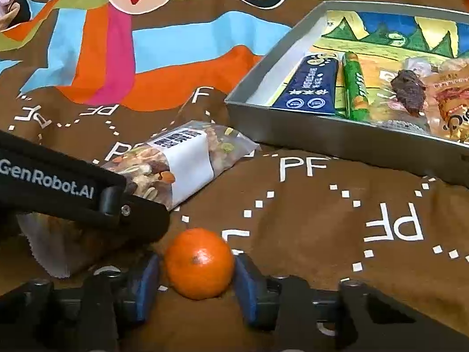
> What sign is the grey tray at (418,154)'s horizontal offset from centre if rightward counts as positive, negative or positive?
Positive
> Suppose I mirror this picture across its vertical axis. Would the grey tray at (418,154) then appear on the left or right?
Left
